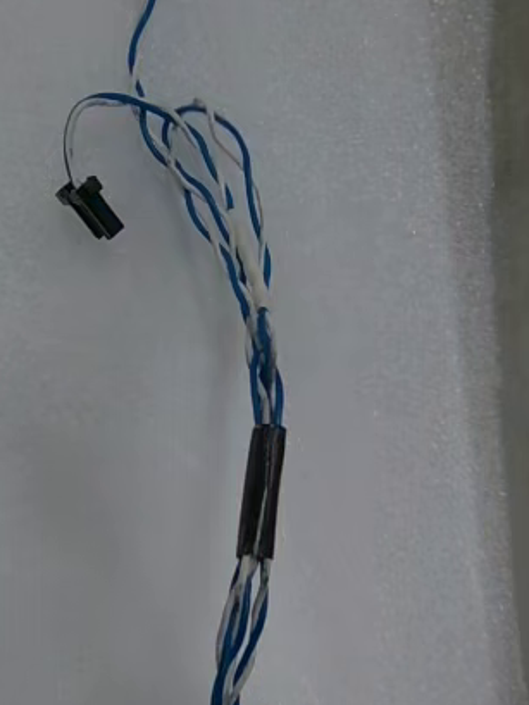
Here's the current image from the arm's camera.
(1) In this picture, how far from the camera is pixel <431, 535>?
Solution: I'd estimate 14.8 cm.
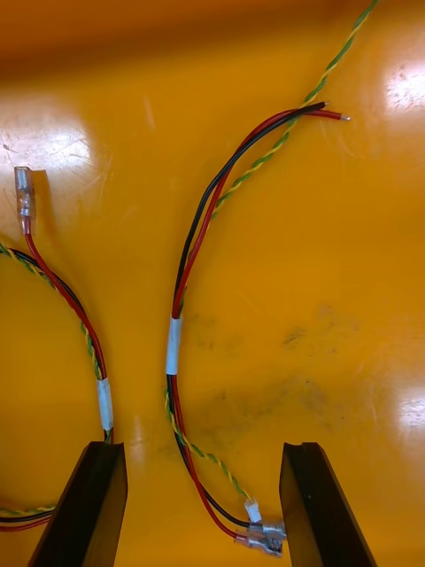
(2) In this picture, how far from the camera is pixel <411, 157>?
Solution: I'd estimate 11.6 cm.
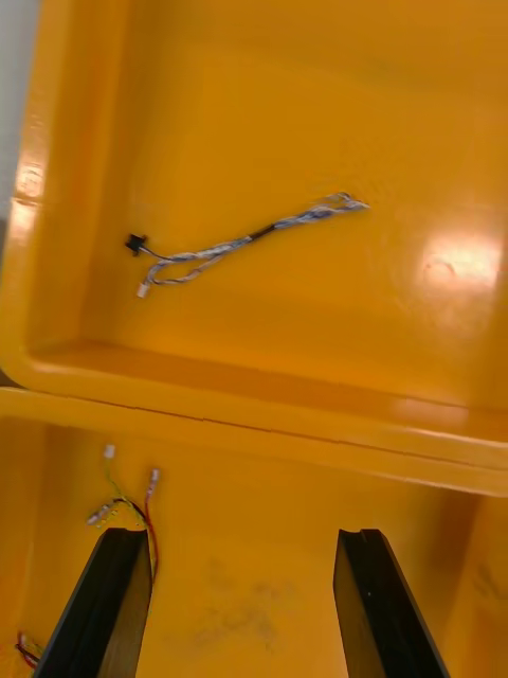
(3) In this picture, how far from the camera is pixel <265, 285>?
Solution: I'd estimate 27.3 cm.
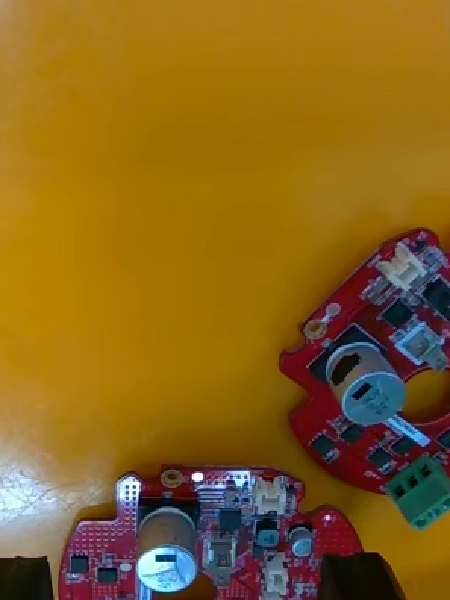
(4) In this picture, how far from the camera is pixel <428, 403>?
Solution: I'd estimate 17.6 cm.
